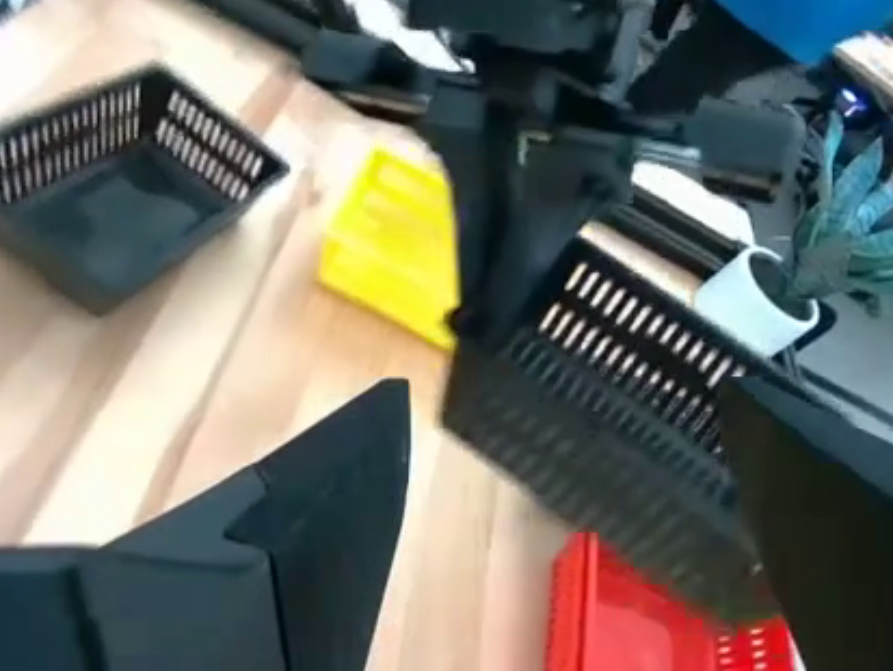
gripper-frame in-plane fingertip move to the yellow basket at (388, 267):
Left by 8 centimetres; down by 9 centimetres.
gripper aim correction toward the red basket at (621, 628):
Right by 7 centimetres; down by 29 centimetres.
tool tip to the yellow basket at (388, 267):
35 centimetres.
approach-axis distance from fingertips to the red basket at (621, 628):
24 centimetres.
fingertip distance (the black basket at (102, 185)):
42 centimetres.
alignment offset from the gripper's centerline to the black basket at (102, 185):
Left by 26 centimetres; down by 4 centimetres.
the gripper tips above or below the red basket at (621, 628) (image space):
Above.
